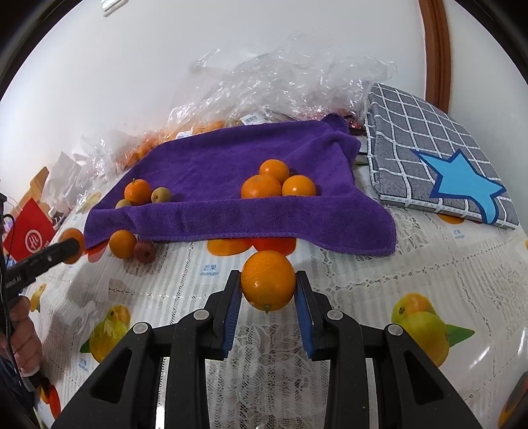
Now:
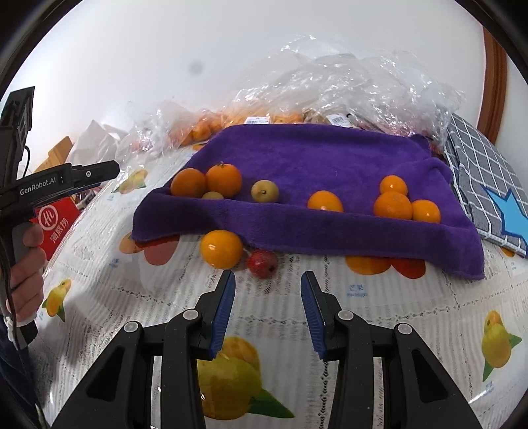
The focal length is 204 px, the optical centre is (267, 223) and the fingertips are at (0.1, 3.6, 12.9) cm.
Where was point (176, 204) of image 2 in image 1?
[102, 215]
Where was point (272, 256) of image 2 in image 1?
[146, 244]
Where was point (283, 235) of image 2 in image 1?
[158, 228]
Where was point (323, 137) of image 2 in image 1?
[232, 138]
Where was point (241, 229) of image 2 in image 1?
[135, 228]
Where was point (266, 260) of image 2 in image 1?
[141, 247]
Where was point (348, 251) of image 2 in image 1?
[207, 235]
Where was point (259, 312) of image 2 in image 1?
[138, 287]
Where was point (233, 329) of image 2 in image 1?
[122, 299]
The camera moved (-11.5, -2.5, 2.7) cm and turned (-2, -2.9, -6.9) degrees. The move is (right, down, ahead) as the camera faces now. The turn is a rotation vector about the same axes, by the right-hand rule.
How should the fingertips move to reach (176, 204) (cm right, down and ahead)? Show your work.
Match in image 1: (102, 215)
Lens distortion: too large to triangulate
Depth by eye ≈ 18.8 cm
Right of the camera ≈ -9.1 cm
Down from the camera ≈ -2.0 cm
From the fingertips = (right, down, depth) - fingertips = (-9.1, -2.0, 18.8) - (0.1, 3.6, 12.9) = (-9.2, -5.6, 5.9) cm
Would the fingertips close on that exact spot? no
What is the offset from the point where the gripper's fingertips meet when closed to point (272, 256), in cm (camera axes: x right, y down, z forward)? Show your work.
Match in image 1: (146, 244)
Lens distortion: too large to triangulate
Depth by eye ≈ 15.6 cm
Right of the camera = (x - centre x) × depth / focal length = (272 - 267) × 15.6 / 204 = 0.4 cm
Down from the camera = (y - centre y) × depth / focal length = (256 - 223) × 15.6 / 204 = 2.5 cm
From the fingertips = (right, down, depth) - fingertips = (0.4, 2.5, 15.6) - (0.1, 3.6, 12.9) = (0.3, -1.1, 2.7) cm
Would the fingertips close on that exact spot? no
